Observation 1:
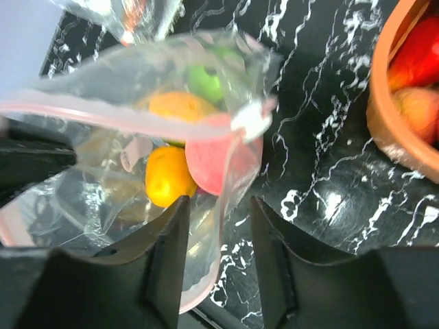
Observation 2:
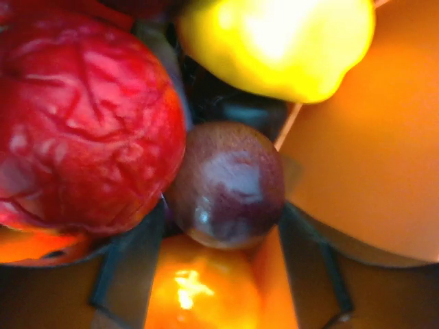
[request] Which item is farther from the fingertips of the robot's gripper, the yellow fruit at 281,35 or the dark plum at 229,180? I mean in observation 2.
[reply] the yellow fruit
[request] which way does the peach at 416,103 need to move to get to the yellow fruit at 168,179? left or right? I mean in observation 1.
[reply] left
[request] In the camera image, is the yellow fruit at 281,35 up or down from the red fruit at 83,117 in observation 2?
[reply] up
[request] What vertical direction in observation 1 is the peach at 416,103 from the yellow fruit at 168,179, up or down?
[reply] up
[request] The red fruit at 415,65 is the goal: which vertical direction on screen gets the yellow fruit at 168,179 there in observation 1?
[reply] up
